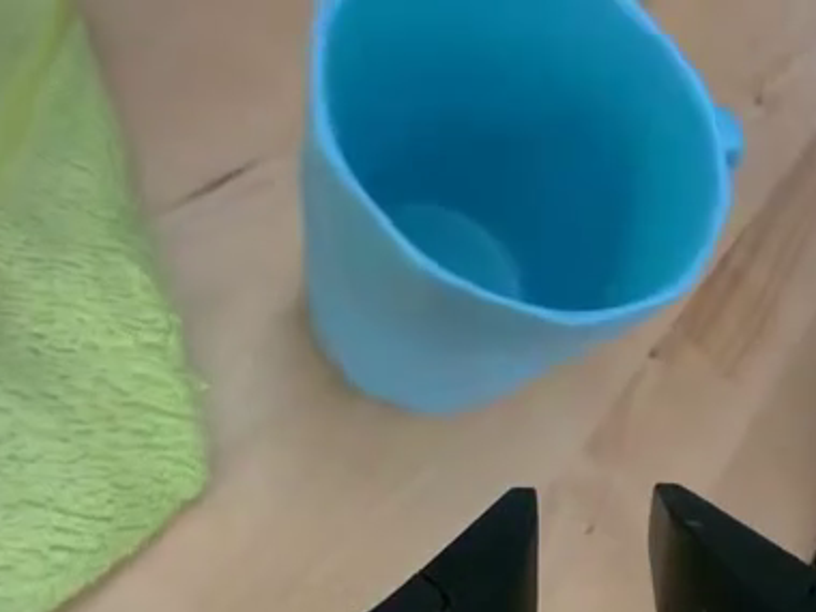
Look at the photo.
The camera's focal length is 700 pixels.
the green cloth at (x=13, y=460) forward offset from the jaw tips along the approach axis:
3 cm
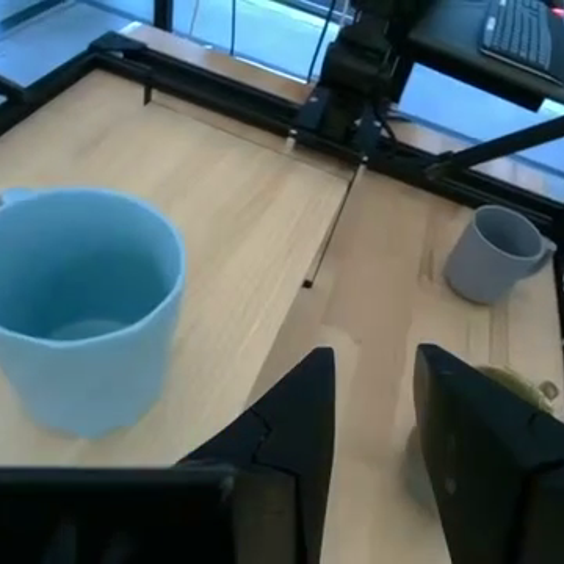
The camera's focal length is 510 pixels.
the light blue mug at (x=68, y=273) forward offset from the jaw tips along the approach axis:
15 cm
